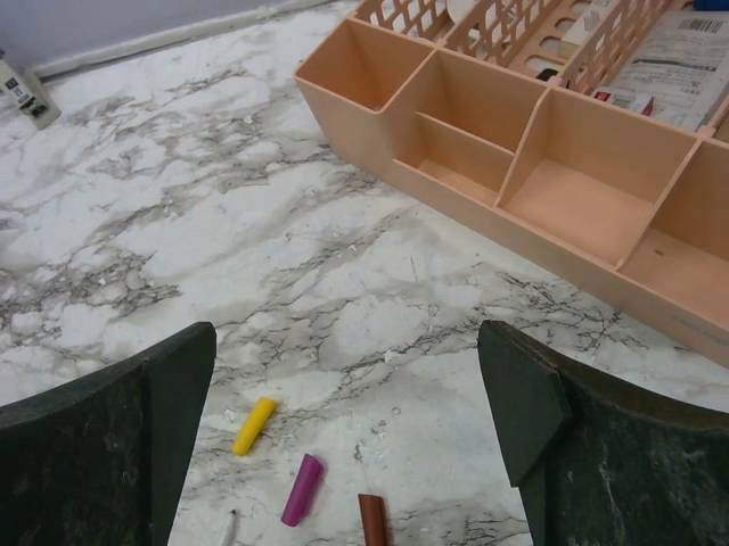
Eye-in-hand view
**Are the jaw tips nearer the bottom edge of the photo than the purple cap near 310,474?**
no

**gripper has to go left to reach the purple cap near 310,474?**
yes

